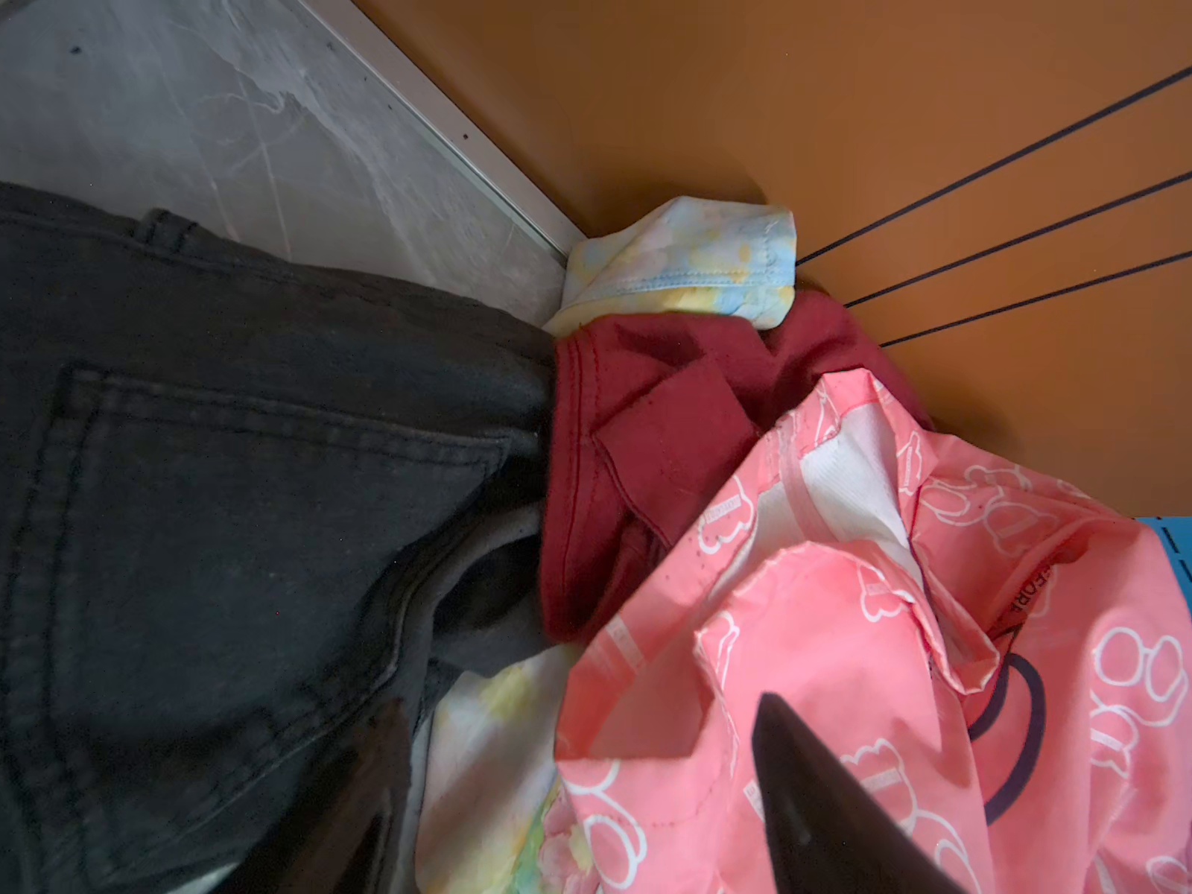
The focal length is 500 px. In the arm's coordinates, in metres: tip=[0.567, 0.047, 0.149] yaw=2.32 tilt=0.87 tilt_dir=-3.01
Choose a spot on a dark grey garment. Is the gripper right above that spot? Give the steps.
Dark grey garment: pixel (217, 451)
Where the gripper would land: (435, 655)
Gap right in the image ≈ -0.063 m
Gap up in the image ≈ 0.054 m
Image right, in the arm's axes = (cos(yaw), sin(yaw)) = (cos(2.32), sin(2.32)) = (-0.681, 0.732)
Image up, in the arm's axes = (-sin(yaw), cos(yaw)) = (-0.732, -0.681)
Move = gap right × image right + gap up × image up = -0.063 × (-0.681, 0.732) + 0.054 × (-0.732, -0.681) = (0.003, -0.083) m
Target = tip + move = (0.567, 0.047) + (0.003, -0.083) = (0.570, -0.036) m
Distance to move = √(0.003² + (-0.083)²) = 0.083 m
Lined up (within 0.02 m)? 0.083 ≥ 0.02, so no
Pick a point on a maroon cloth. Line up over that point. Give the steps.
Maroon cloth: pixel (674, 386)
Where the gripper would land: (435, 655)
Gap right in the image ≈ 0.065 m
Gap up in the image ≈ 0.084 m
Image right, in the arm's axes = (cos(yaw), sin(yaw)) = (cos(2.32), sin(2.32)) = (-0.681, 0.732)
Image up, in the arm's axes = (-sin(yaw), cos(yaw)) = (-0.732, -0.681)
Move = gap right × image right + gap up × image up = 0.065 × (-0.681, 0.732) + 0.084 × (-0.732, -0.681) = (-0.106, -0.010) m
Target = tip + move = (0.567, 0.047) + (-0.106, -0.010) = (0.461, 0.037) m
Distance to move = √((-0.106)² + (-0.010)²) = 0.106 m
Lined up to begin with (within 0.02 m)? 0.106 ≥ 0.02, so no
